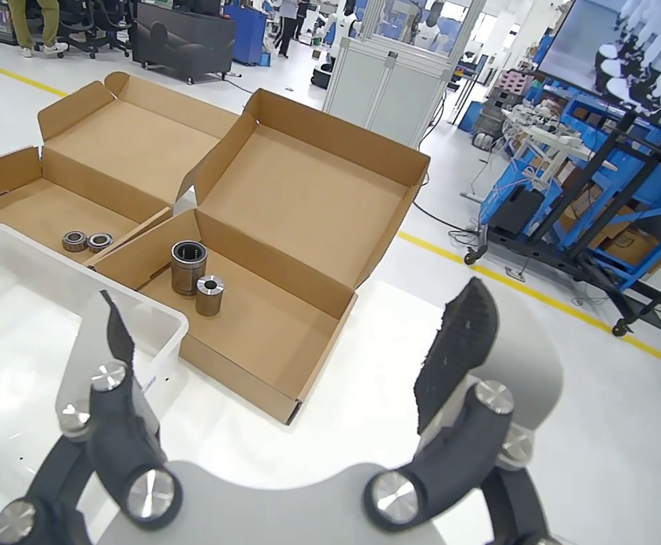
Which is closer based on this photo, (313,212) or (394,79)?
(313,212)

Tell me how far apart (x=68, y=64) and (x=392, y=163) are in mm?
3484

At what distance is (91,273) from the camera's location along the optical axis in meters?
0.348

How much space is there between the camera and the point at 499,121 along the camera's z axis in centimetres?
439.9

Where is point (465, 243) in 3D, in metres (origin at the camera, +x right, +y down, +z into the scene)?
(0.868, -0.189, 2.207)

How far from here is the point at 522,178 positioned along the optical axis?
2155mm

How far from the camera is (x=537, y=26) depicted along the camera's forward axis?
4.100 metres

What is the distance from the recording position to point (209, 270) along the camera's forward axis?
522 millimetres

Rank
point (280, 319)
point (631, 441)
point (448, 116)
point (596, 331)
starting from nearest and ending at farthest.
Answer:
point (280, 319), point (631, 441), point (596, 331), point (448, 116)

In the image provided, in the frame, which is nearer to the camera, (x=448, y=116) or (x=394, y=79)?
(x=394, y=79)

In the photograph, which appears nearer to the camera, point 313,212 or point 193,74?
point 313,212

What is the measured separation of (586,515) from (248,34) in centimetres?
487.9

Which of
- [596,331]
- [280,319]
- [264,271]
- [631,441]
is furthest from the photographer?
[596,331]

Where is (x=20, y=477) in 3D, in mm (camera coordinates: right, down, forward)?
(-296, 199, 260)

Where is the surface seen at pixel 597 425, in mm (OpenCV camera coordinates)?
(1120, 639, 1409)

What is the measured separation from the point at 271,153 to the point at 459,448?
1.862 ft

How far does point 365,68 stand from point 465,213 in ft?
4.507

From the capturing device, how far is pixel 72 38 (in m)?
2.749

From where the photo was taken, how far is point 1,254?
361 mm

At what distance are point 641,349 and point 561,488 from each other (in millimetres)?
1324

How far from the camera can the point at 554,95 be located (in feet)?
11.708

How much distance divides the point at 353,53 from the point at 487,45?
10.201ft

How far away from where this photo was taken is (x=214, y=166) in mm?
522
